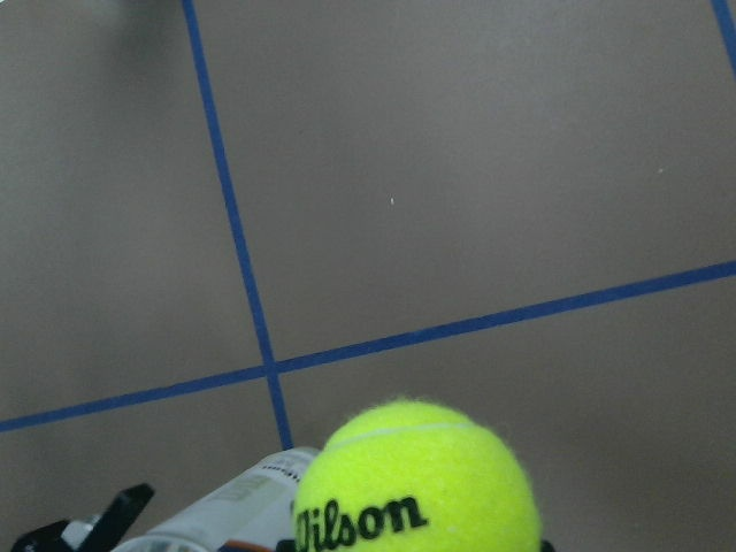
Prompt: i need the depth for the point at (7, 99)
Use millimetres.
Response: The camera is 506 millimetres from the point at (7, 99).

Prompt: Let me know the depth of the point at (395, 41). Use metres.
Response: Approximately 0.428 metres.

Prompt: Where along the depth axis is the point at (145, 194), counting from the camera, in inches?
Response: 18.6 inches.

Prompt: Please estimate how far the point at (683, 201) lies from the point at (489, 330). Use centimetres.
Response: I get 16.6 centimetres.

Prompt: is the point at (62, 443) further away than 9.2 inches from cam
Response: yes

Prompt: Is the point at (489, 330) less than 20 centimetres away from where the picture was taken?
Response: no

